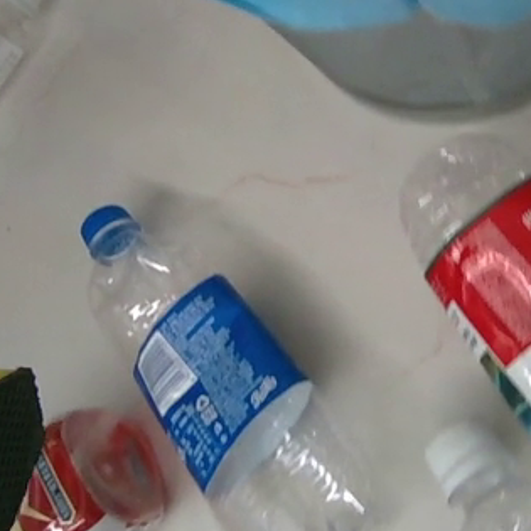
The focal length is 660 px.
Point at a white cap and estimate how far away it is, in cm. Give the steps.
Pixel: (466, 450)
Opposite edges: (433, 471), (494, 438)
Size in pixels = sqrt((494 - 433)**2 + (471 - 438)**2) = 69 px
True size ~ 2.8 cm
Distance = focal length * true size / size in pixels = 660 * 2.8 / 69 = 26.8 cm
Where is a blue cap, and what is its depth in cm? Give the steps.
Pixel: (110, 228)
Opposite edges: (90, 249), (127, 212)
Size in pixels = sqrt((127 - 90)**2 + (249 - 212)**2) = 52 px
True size ~ 2.9 cm
Distance = focal length * true size / size in pixels = 660 * 2.9 / 52 = 36.8 cm
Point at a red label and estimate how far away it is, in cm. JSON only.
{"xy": [526, 262], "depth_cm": 26.6}
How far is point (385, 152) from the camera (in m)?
0.37
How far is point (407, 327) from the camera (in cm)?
32.5
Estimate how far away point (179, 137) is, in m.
0.43
